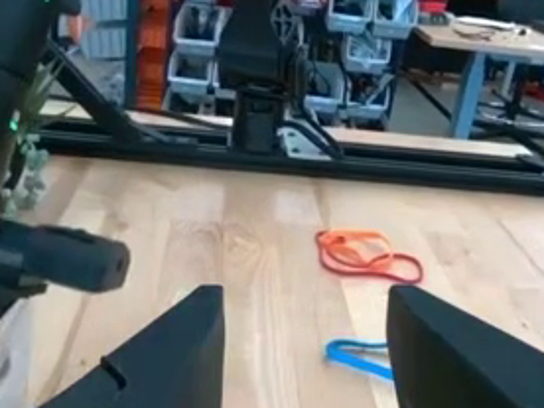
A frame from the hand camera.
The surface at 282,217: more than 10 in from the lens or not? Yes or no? Yes
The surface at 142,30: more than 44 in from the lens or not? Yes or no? Yes
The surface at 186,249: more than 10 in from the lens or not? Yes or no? Yes
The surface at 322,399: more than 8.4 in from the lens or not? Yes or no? Yes
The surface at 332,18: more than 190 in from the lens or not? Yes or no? No
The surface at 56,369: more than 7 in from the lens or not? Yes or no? Yes
